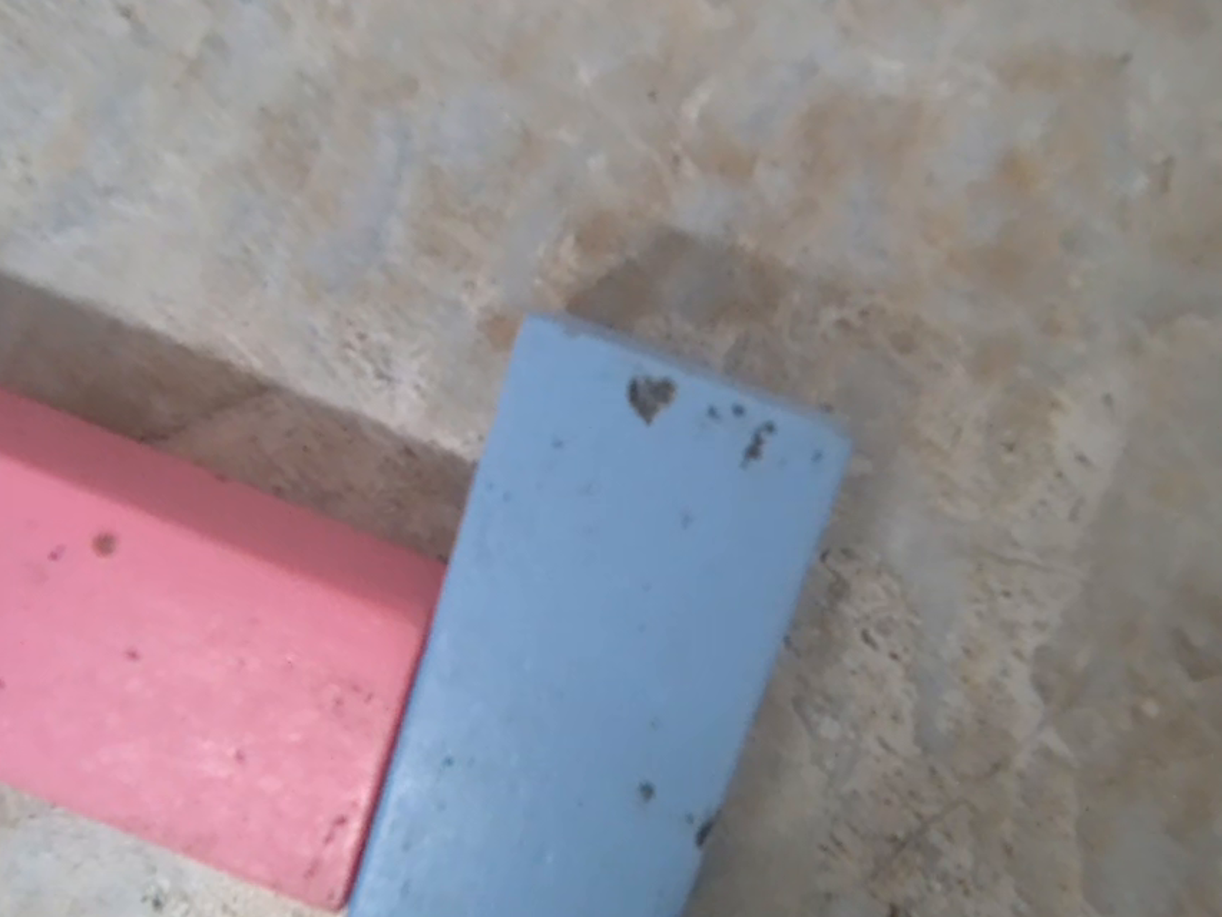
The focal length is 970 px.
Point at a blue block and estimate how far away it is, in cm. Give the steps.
Location: (656, 483)
Edges: (428, 639), (739, 752)
Span in pixels = sqrt((739 - 428)**2 + (752 - 639)**2) = 331 px
Actual span ~ 2.8 cm
Distance from the camera = focal length * actual span / span in pixels = 970 * 2.8 / 331 = 8.2 cm
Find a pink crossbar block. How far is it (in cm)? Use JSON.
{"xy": [16, 591], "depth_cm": 8.5}
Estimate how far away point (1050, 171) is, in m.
0.088
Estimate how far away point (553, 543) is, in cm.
8.1
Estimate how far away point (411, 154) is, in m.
0.091
